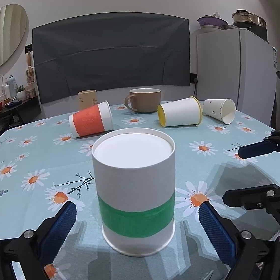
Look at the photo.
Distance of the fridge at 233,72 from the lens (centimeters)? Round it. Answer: It's 69cm away.
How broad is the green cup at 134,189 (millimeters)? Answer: 52mm, roughly.
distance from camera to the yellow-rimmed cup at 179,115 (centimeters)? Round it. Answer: Looks like 33cm.
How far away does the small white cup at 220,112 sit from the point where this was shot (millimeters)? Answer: I'd say 361mm.
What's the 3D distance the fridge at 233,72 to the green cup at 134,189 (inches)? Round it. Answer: 40in or so.
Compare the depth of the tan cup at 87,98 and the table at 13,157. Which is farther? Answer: That's the tan cup.
